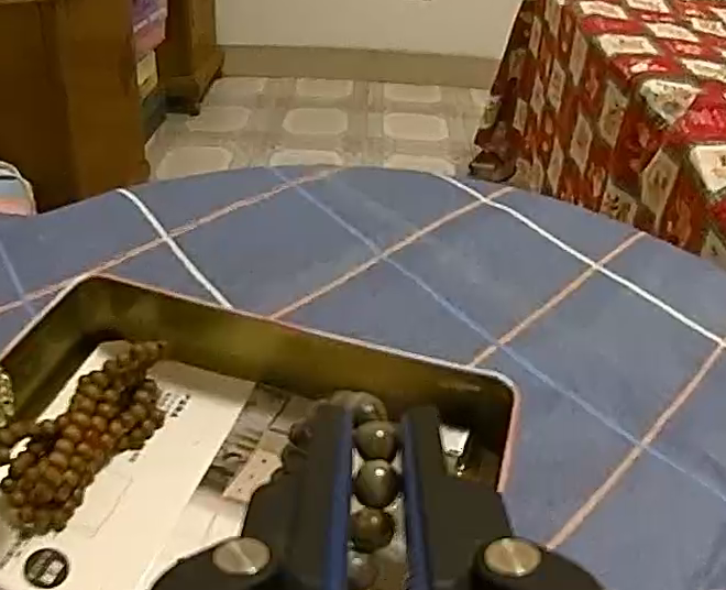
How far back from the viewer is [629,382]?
313mm

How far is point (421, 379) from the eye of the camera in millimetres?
265

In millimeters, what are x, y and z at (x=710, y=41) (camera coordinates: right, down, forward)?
(533, -381, 880)

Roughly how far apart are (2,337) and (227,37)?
2.100m

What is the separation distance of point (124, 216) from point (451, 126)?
5.620ft

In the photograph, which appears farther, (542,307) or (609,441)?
(542,307)

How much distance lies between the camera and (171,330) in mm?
295

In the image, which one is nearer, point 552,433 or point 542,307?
point 552,433

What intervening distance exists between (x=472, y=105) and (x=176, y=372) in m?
1.973

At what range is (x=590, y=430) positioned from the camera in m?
0.291

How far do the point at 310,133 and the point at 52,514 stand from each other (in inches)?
69.06

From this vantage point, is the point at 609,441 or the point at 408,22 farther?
the point at 408,22

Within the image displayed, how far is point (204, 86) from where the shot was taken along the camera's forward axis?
6.509 ft

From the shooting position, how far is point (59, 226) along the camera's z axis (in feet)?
1.256

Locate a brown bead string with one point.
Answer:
[86, 425]

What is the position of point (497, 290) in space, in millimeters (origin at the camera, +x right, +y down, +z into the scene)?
(74, -2, 364)

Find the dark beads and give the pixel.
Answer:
(372,484)

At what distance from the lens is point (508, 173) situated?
1.456 metres

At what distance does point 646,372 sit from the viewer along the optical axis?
31.8cm
